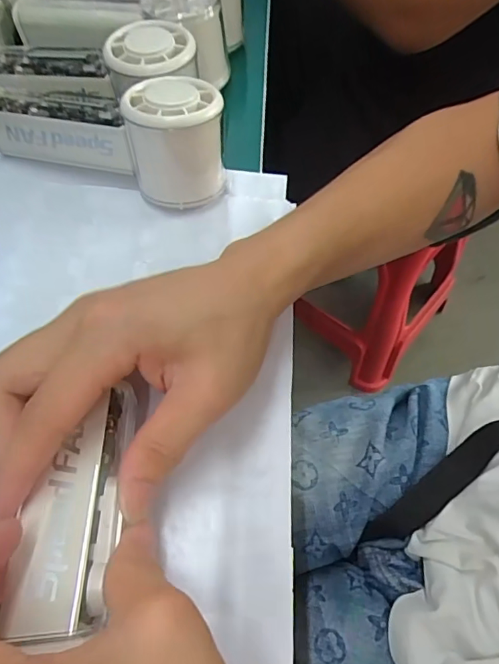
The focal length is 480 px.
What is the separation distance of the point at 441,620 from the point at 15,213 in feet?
1.183

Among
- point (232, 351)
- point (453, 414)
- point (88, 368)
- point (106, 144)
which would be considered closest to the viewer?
point (88, 368)

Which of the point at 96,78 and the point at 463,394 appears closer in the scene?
the point at 96,78

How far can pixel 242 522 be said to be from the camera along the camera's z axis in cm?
21.5

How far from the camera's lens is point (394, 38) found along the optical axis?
1.492 feet

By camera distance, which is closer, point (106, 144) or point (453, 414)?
point (106, 144)

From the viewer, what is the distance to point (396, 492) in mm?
349

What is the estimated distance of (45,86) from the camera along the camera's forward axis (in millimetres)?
328

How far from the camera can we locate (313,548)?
339 millimetres

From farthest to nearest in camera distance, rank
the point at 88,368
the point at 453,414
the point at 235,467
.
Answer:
the point at 453,414 → the point at 235,467 → the point at 88,368

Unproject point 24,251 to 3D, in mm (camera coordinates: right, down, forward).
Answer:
(-129, -46, 286)

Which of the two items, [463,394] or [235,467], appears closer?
[235,467]

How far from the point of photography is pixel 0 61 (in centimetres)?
33.2

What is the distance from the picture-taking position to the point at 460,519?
1.056ft

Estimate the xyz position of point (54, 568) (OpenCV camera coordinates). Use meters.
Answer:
(-0.068, 0.083, 0.171)

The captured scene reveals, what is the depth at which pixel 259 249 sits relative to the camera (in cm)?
23.3

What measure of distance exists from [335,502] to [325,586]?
0.066 m

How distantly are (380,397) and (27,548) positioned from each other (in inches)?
11.68

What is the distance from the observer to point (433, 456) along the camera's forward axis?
13.99 inches

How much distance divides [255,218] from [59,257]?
0.122 m

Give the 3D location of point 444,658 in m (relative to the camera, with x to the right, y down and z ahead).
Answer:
(0.118, 0.198, 0.285)

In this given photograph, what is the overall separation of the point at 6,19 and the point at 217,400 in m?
0.348

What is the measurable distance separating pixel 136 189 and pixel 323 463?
0.751ft
